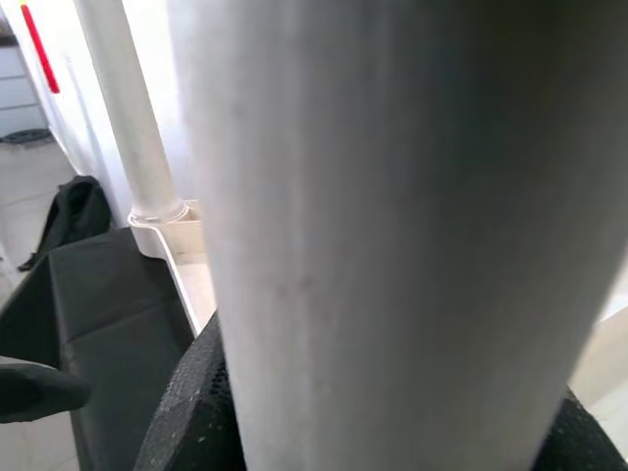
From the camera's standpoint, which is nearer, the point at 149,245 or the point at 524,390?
the point at 524,390

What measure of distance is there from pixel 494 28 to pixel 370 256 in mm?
25

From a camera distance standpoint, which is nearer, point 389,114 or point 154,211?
point 389,114

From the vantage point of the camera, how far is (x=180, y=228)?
1.270 ft

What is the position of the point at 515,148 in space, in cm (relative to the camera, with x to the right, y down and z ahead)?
(2.1, -0.8, 4.1)

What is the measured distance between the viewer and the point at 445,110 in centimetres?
3.9

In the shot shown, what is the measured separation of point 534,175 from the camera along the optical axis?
0.138ft

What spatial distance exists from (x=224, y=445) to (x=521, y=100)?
62 mm

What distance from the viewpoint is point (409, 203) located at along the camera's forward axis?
0.141ft

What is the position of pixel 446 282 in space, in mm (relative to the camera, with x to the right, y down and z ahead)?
(15, 6, 46)

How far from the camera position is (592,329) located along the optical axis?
0.222 ft

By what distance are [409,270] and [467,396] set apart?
0.070 feet

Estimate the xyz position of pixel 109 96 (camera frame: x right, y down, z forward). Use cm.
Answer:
(-18.1, -11.9, 35.4)

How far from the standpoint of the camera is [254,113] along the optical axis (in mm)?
44

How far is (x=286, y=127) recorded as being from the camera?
43 millimetres

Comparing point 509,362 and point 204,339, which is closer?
point 509,362

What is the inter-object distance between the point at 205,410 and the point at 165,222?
0.356 meters

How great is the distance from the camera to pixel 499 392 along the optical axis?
0.054 meters

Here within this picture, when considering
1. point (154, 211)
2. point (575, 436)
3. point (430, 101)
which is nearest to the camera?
point (430, 101)

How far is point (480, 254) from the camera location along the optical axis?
4.5 cm

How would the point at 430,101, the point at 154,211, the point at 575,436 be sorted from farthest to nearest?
the point at 154,211, the point at 575,436, the point at 430,101
